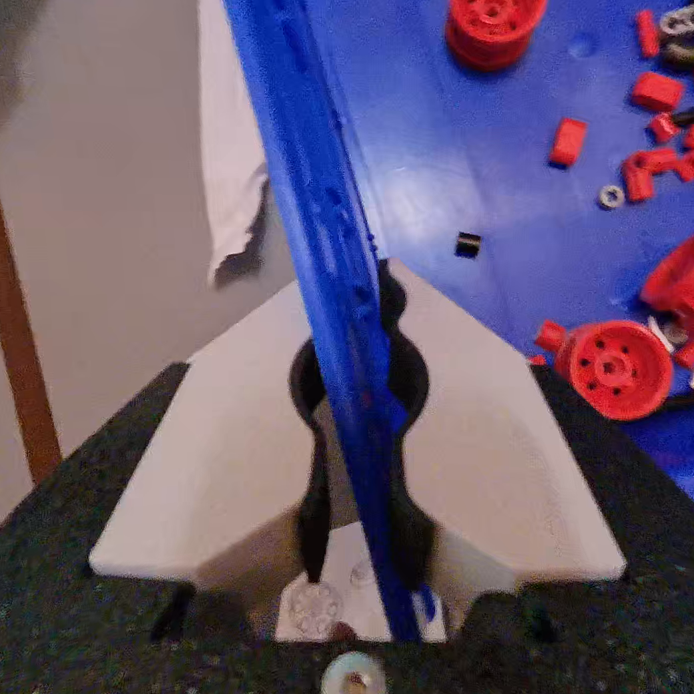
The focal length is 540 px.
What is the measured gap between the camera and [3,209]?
207 millimetres

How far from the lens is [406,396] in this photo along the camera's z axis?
0.338ft

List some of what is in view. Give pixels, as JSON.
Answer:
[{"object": "blue bin", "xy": [307, 95]}]

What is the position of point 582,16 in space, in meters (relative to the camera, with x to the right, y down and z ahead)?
(0.084, -0.118, 0.184)

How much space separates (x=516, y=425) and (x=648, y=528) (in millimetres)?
22

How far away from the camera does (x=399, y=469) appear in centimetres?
7.6

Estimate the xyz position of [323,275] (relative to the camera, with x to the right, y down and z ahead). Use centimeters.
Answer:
(-0.4, -1.4, 10.3)

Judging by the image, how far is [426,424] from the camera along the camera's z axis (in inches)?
3.32

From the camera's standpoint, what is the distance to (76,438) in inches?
8.17

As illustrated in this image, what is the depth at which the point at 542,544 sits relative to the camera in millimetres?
68

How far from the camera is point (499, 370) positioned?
9.5 cm

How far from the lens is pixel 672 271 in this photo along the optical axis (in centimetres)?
17.1
